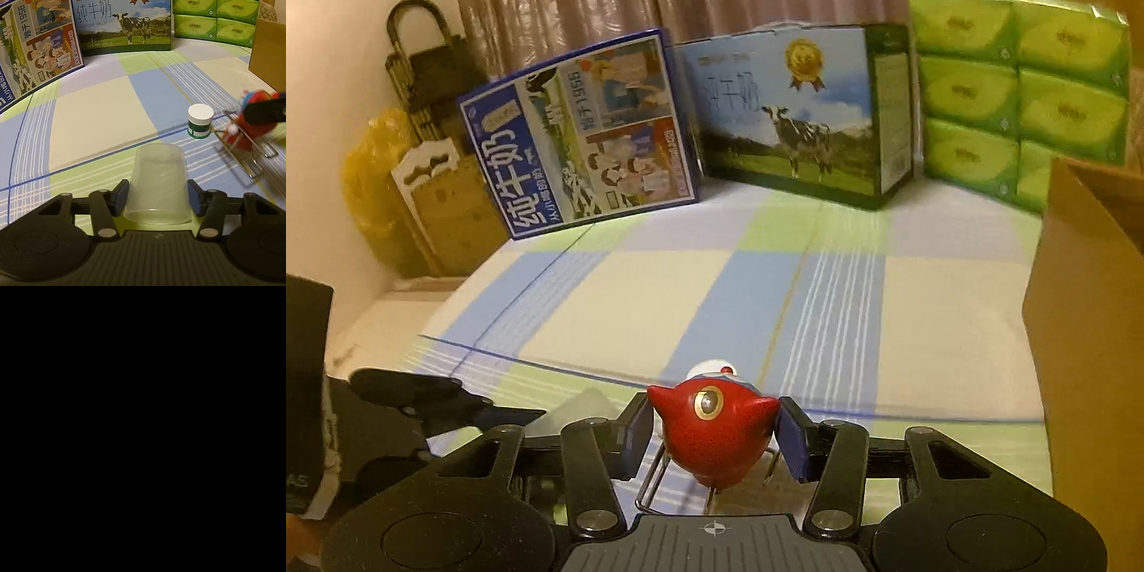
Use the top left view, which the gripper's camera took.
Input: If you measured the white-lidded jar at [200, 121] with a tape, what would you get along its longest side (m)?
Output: ~0.043 m
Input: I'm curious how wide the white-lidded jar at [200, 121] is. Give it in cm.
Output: ~2.7 cm
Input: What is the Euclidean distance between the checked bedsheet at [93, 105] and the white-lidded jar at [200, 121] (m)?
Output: ~0.171 m
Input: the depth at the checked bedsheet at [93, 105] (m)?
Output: ~0.263 m
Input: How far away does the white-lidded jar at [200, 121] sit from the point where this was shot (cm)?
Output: ~19.4 cm
